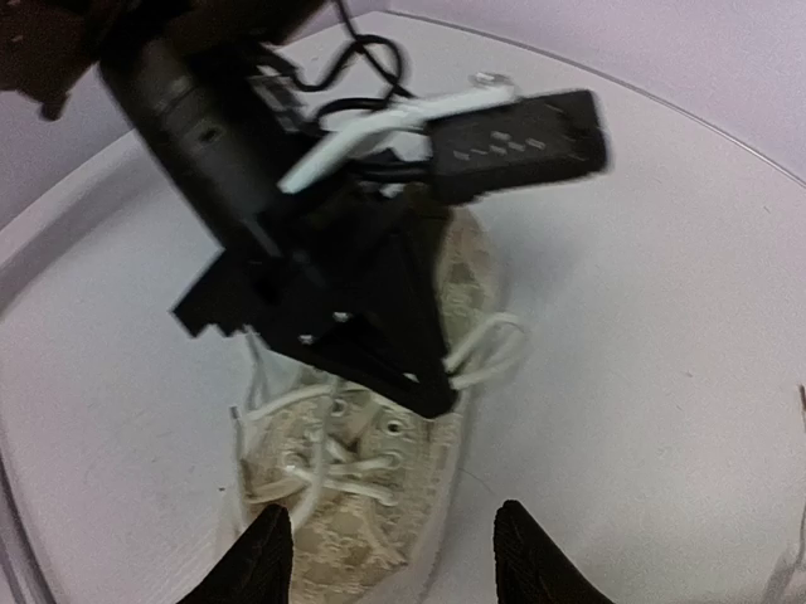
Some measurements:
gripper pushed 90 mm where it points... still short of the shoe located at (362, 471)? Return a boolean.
false

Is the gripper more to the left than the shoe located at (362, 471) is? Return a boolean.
false

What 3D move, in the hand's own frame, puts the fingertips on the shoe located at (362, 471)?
left by 15 mm, down by 45 mm, forward by 55 mm

